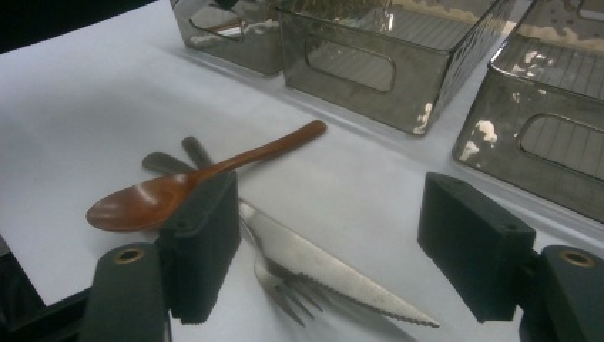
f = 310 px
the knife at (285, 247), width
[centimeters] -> Looks like 1.6cm.
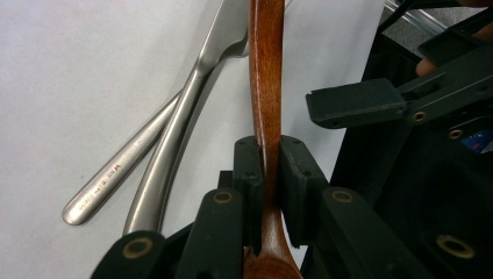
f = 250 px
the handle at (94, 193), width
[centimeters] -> Looks like 1.1cm.
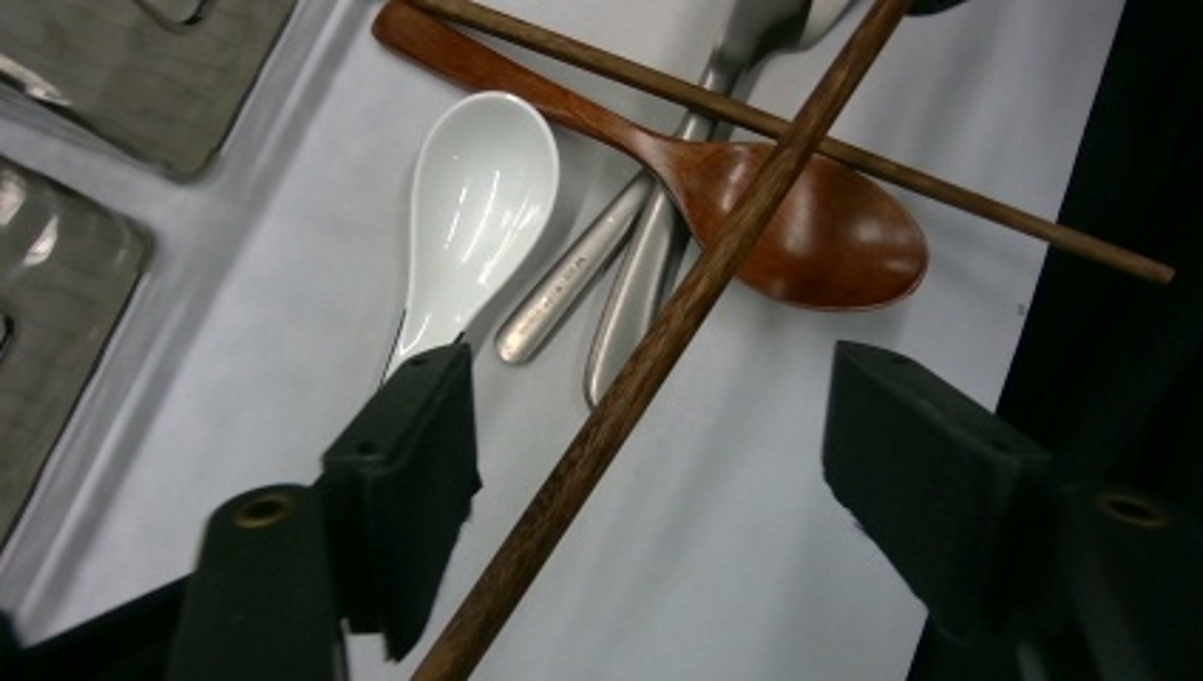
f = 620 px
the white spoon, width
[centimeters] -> Looks like 3.6cm.
